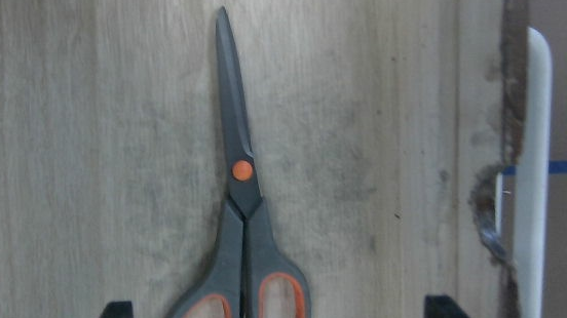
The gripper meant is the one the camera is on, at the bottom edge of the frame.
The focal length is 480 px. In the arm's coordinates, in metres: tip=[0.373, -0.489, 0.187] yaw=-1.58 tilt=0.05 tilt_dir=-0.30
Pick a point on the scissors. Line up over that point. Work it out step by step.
Scissors: pixel (249, 270)
Where the gripper would land: (263, 242)
Gap right in the picture ≈ -0.007 m
Gap up in the picture ≈ -0.014 m
Picture right, in the arm's axes = (cos(yaw), sin(yaw)) = (cos(-1.58), sin(-1.58)) = (-0.009, -1.000)
Picture up, in the arm's axes = (-sin(yaw), cos(yaw)) = (1.000, -0.009)
Move = gap right × picture right + gap up × picture up = -0.007 × (-0.009, -1.000) + (-0.014) × (1.000, -0.009) = (-0.014, 0.007) m
New position = tip + move = (0.373, -0.489) + (-0.014, 0.007) = (0.359, -0.482) m
Distance to move = √((-0.014)² + 0.007²) = 0.016 m
Lined up before moving (within 0.02 m)? 0.016 < 0.02, so yes
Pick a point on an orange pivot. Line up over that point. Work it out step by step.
Orange pivot: pixel (241, 170)
Where the gripper would land: (263, 242)
Gap right in the picture ≈ -0.009 m
Gap up in the picture ≈ 0.037 m
Picture right, in the arm's axes = (cos(yaw), sin(yaw)) = (cos(-1.58), sin(-1.58)) = (-0.009, -1.000)
Picture up, in the arm's axes = (-sin(yaw), cos(yaw)) = (1.000, -0.009)
Move = gap right × picture right + gap up × picture up = -0.009 × (-0.009, -1.000) + 0.037 × (1.000, -0.009) = (0.037, 0.009) m
New position = tip + move = (0.373, -0.489) + (0.037, 0.009) = (0.410, -0.480) m
Distance to move = √(0.037² + 0.009²) = 0.038 m
Lined up before moving (within 0.02 m)? 0.038 ≥ 0.02, so no
